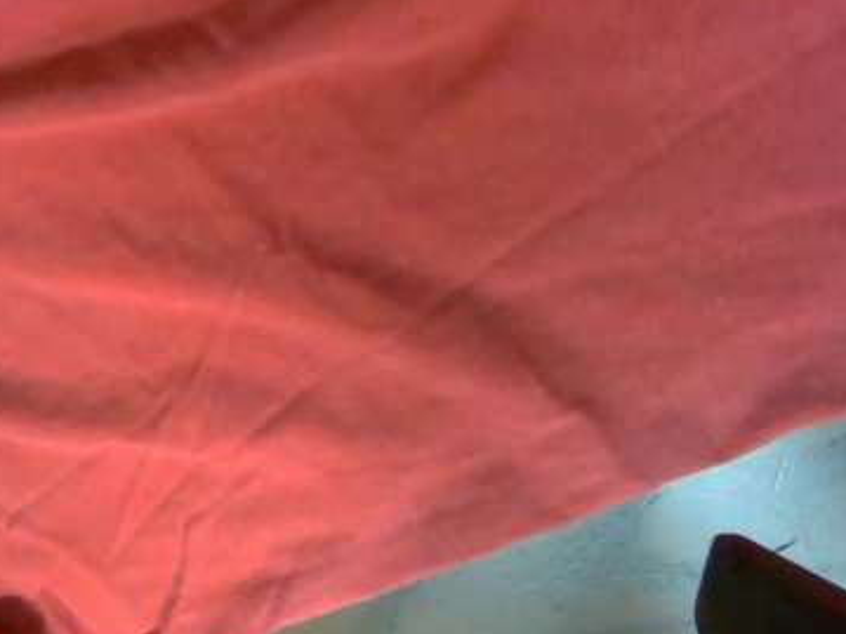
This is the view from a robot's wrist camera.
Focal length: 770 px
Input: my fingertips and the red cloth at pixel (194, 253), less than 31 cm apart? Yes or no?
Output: Yes
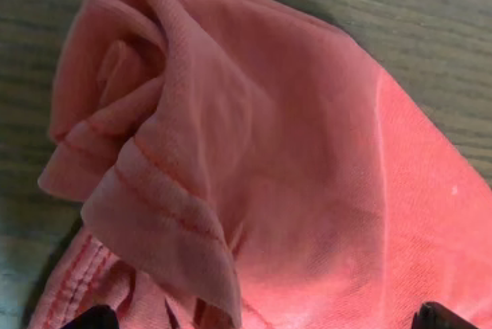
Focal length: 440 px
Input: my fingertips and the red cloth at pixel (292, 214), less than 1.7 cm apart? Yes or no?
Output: No
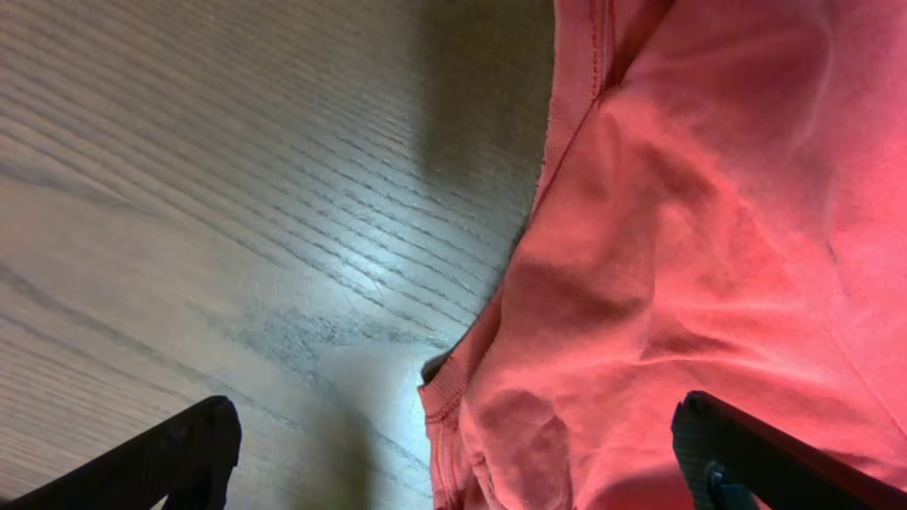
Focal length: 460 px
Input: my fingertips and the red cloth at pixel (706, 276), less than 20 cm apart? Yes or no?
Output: Yes
